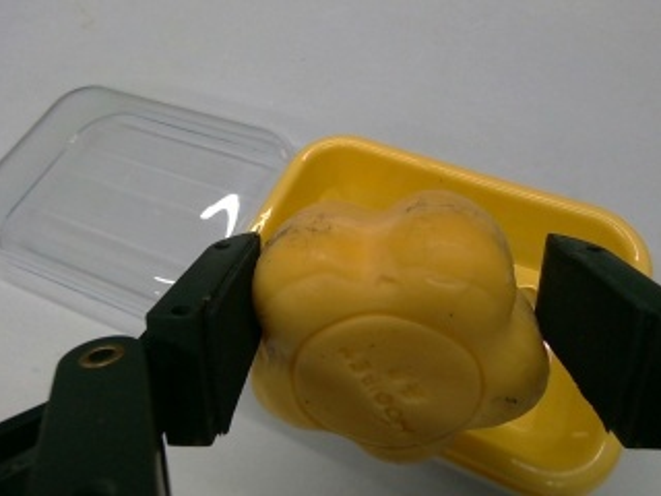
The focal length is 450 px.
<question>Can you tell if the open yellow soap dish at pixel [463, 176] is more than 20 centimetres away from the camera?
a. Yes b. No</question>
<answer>b</answer>
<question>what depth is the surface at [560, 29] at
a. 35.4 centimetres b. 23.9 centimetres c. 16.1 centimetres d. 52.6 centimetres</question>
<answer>b</answer>
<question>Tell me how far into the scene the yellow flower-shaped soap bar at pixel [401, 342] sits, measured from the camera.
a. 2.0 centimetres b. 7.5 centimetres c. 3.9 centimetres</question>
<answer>b</answer>
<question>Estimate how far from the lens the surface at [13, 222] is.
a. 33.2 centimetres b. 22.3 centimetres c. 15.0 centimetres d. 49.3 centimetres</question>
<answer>b</answer>
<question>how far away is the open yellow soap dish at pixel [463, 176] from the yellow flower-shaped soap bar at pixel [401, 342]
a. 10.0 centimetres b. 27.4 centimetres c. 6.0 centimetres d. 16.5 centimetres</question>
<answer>a</answer>
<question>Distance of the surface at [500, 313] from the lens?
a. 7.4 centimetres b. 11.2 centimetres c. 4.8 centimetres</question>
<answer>a</answer>
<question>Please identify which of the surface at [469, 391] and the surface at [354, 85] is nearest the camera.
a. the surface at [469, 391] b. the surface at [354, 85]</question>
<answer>a</answer>
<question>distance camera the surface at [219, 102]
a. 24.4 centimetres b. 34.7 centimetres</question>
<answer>a</answer>
